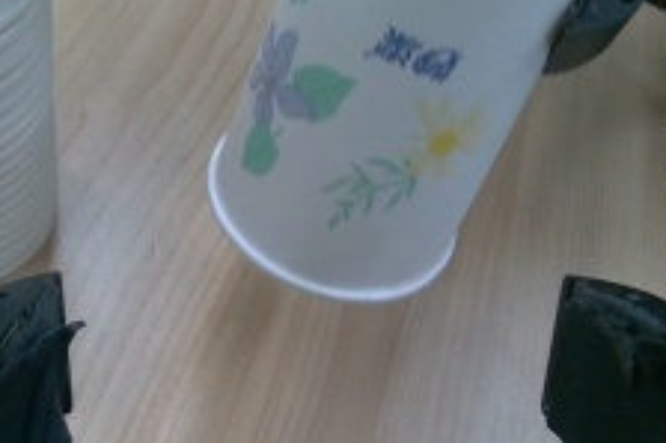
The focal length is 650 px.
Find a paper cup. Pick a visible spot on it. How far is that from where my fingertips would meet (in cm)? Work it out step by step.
Where the fingertips would meet: at (298, 346), depth: about 11.4 cm
Paper cup: at (408, 37), depth: about 11.5 cm
Forward = object depth - fingertip depth = 11.5 - 11.4 = 0.1 cm
Right of the fingertips: about 2.0 cm
Down from the fingertips: about -5.5 cm
Distance = sqrt(forward^2 + right^2 + down^2) = sqrt(0.1^2 + 2.0^2 + (-5.5)^2) = 5.9 cm
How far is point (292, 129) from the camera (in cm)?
13.8
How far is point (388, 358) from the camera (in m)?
0.23
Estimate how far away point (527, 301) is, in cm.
25.3
